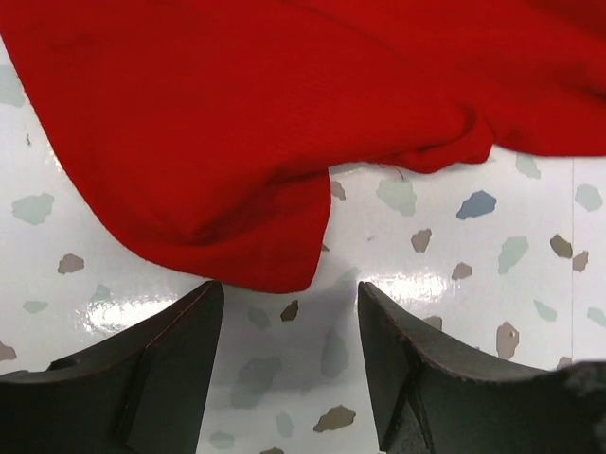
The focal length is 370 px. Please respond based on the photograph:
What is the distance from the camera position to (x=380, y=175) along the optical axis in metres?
0.157

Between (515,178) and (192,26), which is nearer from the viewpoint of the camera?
(192,26)

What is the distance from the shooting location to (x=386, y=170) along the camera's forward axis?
15.8 centimetres

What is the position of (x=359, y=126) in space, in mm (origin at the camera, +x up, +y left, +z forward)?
(39, -19, 140)

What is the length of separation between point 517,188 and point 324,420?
135 millimetres

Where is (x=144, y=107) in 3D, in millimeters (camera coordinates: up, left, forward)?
(47, 63, 140)

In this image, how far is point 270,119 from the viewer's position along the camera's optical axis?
5.51 inches

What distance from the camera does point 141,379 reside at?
0.246 ft

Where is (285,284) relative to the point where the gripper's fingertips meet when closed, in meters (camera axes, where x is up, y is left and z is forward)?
(0.002, 0.001, 0.003)

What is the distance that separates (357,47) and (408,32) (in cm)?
2.3

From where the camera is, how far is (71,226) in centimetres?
14.2

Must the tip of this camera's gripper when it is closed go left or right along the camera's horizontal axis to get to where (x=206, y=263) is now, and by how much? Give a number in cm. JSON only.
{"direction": "left", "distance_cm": 3.2}

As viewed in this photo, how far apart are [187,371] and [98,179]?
83mm

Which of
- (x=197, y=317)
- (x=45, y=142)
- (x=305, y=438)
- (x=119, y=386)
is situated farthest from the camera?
(x=305, y=438)

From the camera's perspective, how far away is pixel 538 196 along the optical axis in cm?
16.8

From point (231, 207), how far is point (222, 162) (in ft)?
0.056

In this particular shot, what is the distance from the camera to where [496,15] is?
0.514 ft

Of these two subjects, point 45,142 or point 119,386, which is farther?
point 45,142

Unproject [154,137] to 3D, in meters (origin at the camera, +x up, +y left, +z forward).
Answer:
(0.035, 0.058, 0.139)

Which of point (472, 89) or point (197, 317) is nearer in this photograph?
point (197, 317)

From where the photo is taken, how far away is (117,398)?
6.6 cm

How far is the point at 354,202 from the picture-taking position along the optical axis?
157mm

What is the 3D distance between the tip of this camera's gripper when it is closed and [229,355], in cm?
3.8

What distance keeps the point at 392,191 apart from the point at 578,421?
0.423ft

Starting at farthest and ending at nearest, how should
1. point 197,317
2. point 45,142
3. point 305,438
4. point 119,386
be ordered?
1. point 305,438
2. point 45,142
3. point 197,317
4. point 119,386

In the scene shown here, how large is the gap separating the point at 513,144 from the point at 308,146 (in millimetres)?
95

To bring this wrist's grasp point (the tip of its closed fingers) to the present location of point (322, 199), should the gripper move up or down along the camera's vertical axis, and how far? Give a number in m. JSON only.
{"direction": "up", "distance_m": 0.037}
